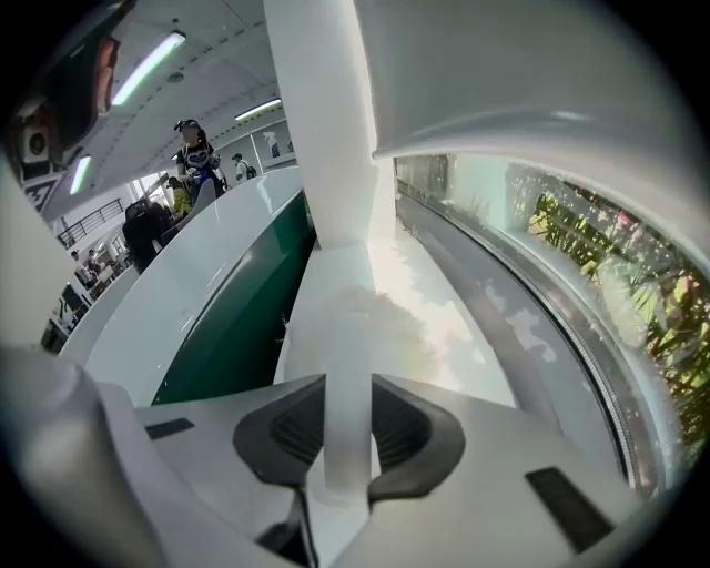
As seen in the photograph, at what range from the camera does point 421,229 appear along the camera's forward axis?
1.219ft

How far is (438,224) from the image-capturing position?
1.132ft

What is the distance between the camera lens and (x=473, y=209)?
0.355 metres

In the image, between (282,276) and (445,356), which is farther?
(282,276)

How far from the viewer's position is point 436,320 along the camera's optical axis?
22.9 centimetres

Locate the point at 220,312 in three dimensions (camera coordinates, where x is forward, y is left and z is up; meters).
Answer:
(0.196, 0.189, -0.034)

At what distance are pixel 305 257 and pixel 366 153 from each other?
0.300m

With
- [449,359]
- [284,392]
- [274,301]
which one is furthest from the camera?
[274,301]

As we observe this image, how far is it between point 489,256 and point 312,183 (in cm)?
37.3

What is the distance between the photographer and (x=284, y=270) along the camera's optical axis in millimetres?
356

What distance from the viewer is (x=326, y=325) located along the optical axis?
22.1 centimetres

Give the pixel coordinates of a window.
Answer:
(599, 266)

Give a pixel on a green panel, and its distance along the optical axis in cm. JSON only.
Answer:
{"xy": [233, 316], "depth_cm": 21.9}

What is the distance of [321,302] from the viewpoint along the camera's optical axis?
0.283 metres

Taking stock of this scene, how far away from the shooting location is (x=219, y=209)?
0.672 metres

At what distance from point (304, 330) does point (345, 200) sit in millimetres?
288

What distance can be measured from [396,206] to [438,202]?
13.1 cm

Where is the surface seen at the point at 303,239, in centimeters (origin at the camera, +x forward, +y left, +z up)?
(44.6, 14.5, 13.7)

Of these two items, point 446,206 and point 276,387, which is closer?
point 276,387
